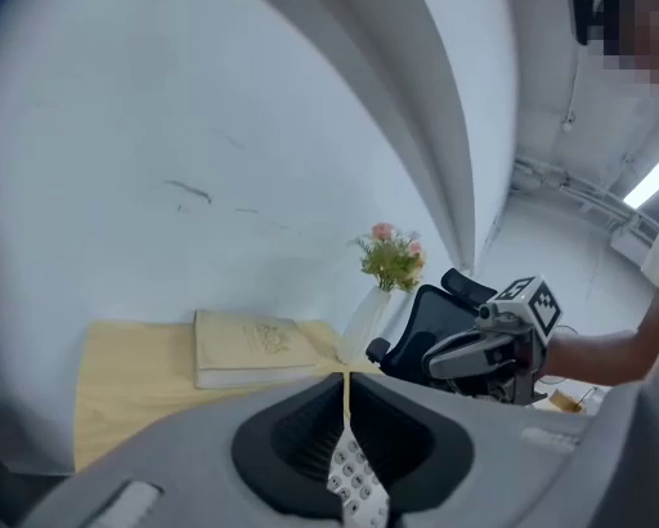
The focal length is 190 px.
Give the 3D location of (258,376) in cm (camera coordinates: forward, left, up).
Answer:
(28.3, 12.1, -18.2)

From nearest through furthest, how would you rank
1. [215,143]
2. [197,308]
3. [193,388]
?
[193,388]
[215,143]
[197,308]

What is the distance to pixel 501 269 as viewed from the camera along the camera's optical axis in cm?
235.6

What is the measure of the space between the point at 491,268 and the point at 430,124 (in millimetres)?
2996

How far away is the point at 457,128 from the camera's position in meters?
0.460

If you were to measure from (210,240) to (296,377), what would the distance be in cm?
30.1

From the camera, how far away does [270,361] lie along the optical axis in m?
0.303

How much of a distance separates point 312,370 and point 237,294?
22.3 cm

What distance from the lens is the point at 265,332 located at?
0.374 m

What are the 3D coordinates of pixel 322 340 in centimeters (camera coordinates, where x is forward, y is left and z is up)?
(52.3, 2.3, -21.5)

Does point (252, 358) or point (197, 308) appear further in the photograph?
point (197, 308)

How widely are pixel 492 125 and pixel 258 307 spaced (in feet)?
3.862

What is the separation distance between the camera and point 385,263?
39.9 centimetres

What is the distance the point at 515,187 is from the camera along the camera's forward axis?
2185 millimetres

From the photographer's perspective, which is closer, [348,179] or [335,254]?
[348,179]

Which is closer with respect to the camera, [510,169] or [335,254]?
[335,254]

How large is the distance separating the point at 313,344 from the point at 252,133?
0.484 metres

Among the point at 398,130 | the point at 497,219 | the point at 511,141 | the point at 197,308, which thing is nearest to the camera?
the point at 197,308

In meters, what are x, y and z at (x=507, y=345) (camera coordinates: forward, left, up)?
(0.148, -0.190, -0.086)

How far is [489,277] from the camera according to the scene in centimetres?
246.7

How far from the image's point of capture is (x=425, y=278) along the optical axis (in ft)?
3.989

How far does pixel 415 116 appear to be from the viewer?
0.520m

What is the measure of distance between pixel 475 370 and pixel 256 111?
1.611 ft
